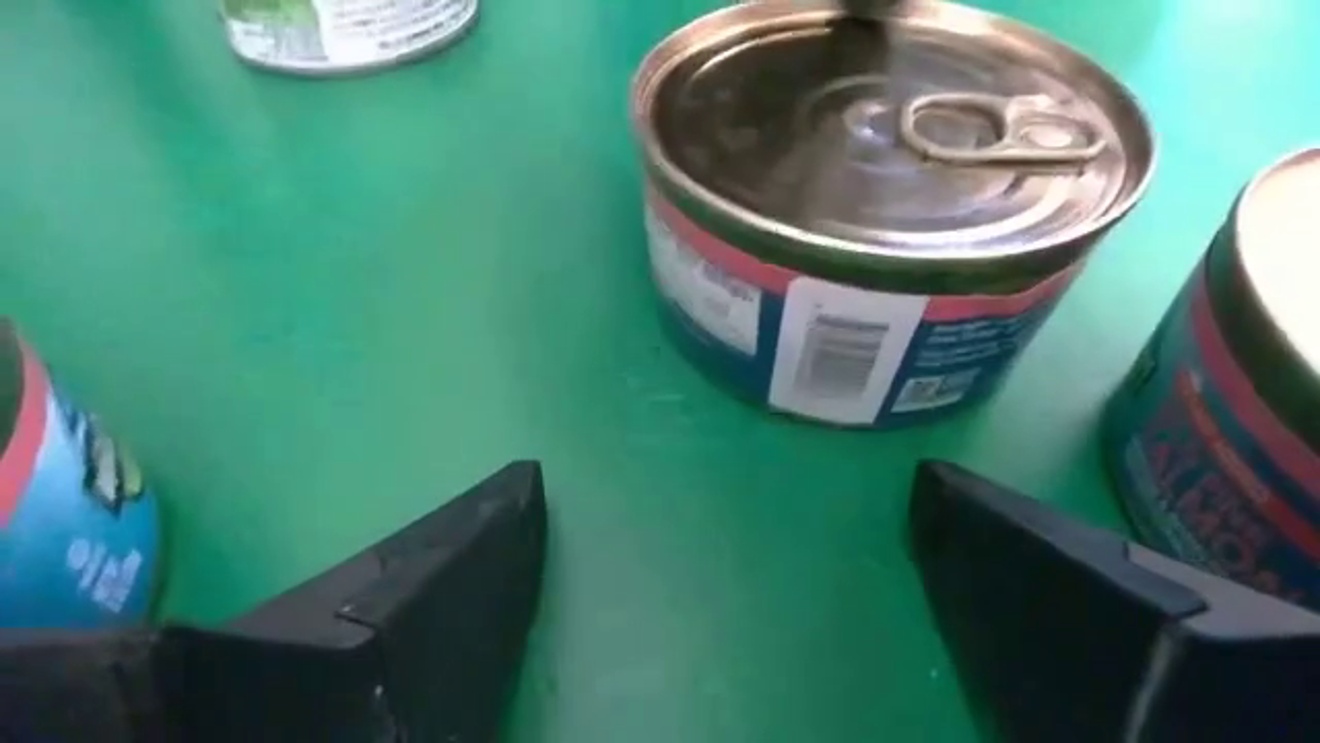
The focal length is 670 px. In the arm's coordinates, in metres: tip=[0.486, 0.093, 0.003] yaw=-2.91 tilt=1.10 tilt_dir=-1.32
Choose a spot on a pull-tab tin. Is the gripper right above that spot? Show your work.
Pull-tab tin: at (887, 207)
Going straight down, the gripper lands at: (733, 505)
Offset right in the picture: about 0.022 m
Offset up in the picture: about 0.024 m
Picture right, in the arm's axes = (cos(yaw), sin(yaw)) = (cos(-2.91), sin(-2.91)) = (-0.973, -0.230)
Picture up, in the arm's axes = (-sin(yaw), cos(yaw)) = (0.230, -0.973)
Move = offset right * picture right + offset up * picture up = 0.022 * (-0.973, -0.230) + 0.024 * (0.230, -0.973) = (-0.016, -0.028) m
New position = tip + move = (0.486, 0.093) + (-0.016, -0.028) = (0.470, 0.065) m
Distance to move = sqrt((-0.016)^2 + (-0.028)^2) = 0.032 m
Lined up (within 0.02 m)? 0.032 >= 0.02, so no
